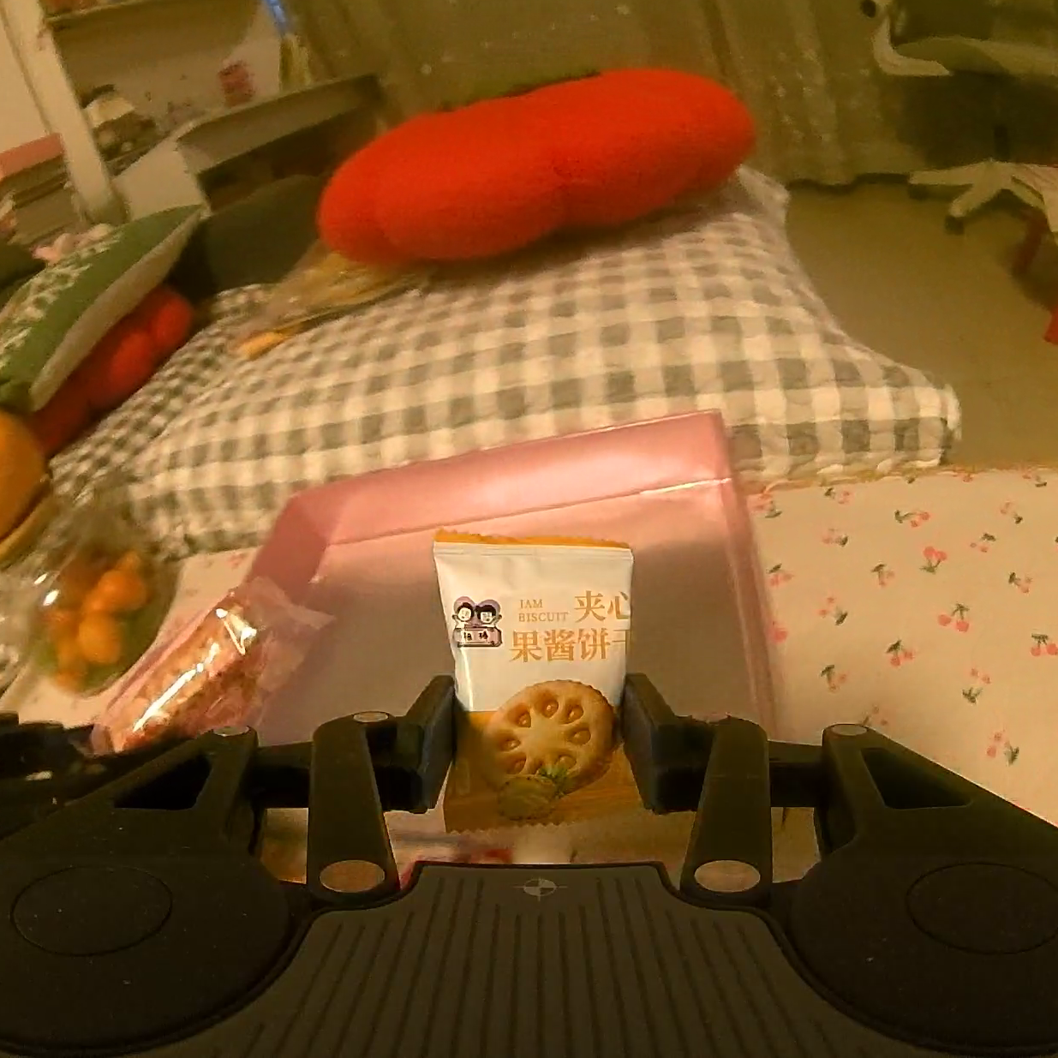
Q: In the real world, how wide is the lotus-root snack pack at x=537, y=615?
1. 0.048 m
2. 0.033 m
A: 2. 0.033 m
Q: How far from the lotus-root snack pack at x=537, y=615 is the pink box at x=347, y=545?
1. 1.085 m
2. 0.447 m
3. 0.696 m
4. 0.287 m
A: 4. 0.287 m
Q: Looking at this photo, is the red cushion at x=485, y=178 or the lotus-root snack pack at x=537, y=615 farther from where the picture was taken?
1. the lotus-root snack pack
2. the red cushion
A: 2. the red cushion
